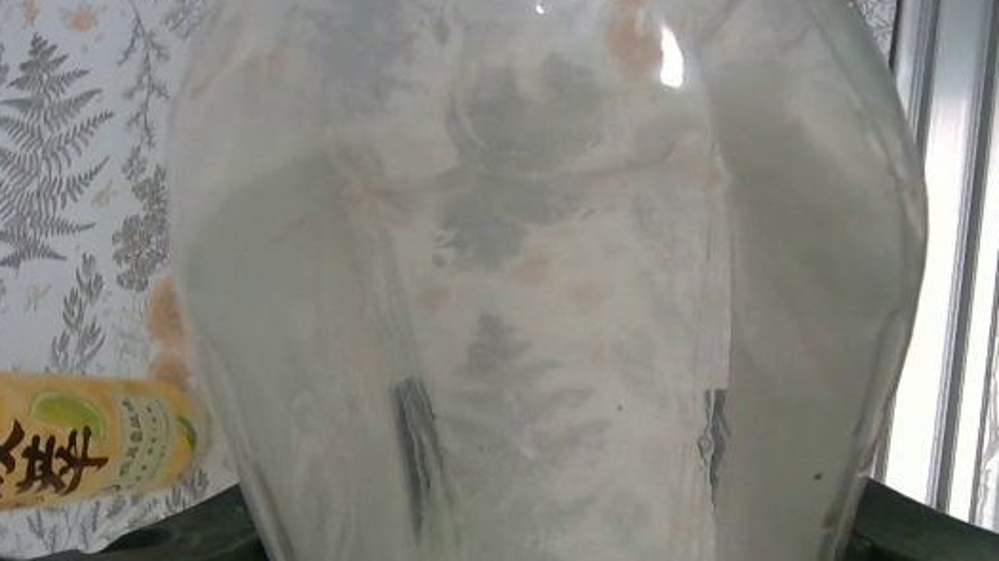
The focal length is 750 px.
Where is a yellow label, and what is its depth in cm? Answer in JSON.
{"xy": [46, 440], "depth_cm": 31.4}
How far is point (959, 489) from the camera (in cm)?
35.2
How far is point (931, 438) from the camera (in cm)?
35.7
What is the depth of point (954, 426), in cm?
35.6
